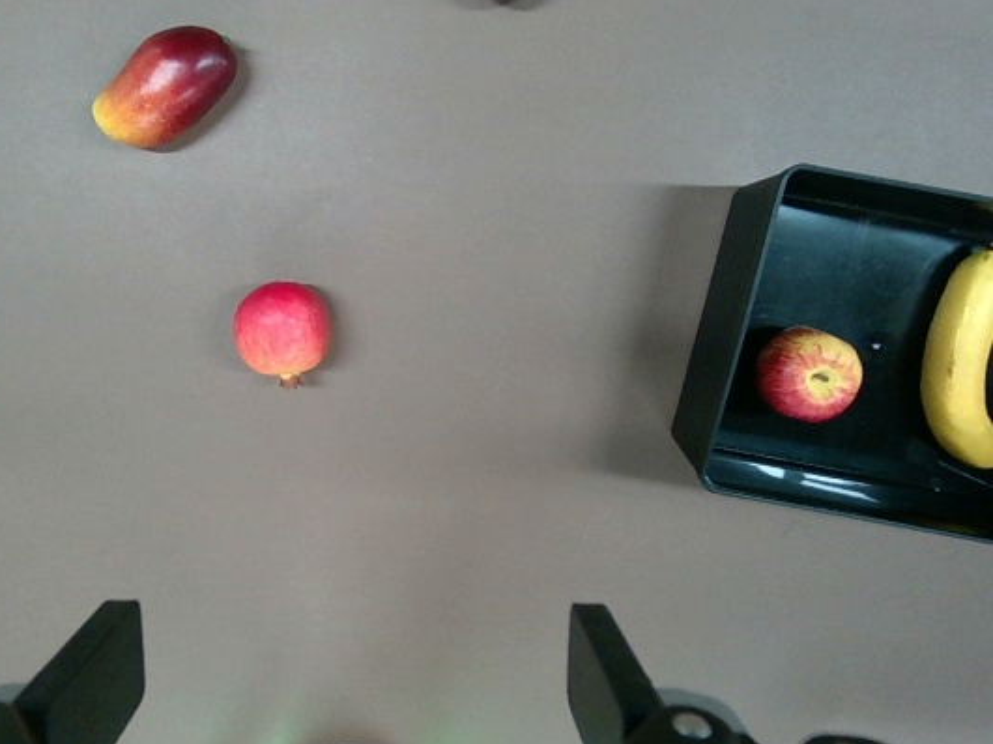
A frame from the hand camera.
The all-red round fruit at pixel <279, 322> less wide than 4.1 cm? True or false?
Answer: false
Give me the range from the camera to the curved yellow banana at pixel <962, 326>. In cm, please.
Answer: Around 57.2 cm.
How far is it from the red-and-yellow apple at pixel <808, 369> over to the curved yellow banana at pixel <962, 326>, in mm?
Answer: Around 139 mm.
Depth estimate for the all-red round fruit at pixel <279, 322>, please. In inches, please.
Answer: Depth: 22.2 in.
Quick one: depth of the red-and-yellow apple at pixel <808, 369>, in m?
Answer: 0.553 m or so.
